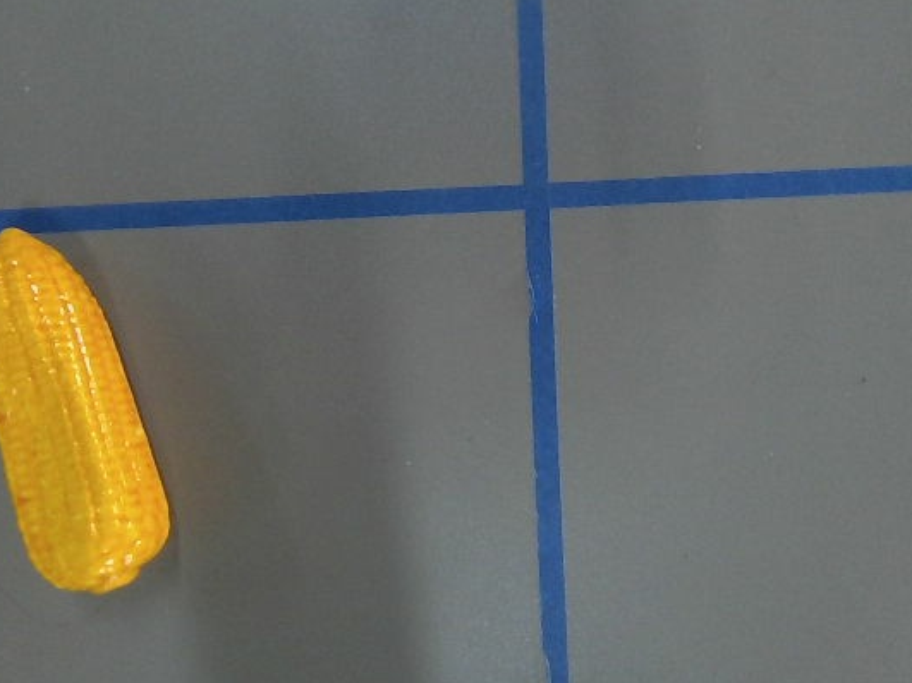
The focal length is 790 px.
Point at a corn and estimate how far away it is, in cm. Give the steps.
Pixel: (86, 491)
Edges: (3, 230), (116, 587)
Size in pixels = √((116 - 3)² + (587 - 230)²) = 374 px
True size ≈ 13.7 cm
Distance from the camera = focal length · true size / size in pixels = 790 · 13.7 / 374 = 28.9 cm
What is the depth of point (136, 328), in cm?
31.5
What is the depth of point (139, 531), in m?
0.286
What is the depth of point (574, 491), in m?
0.317
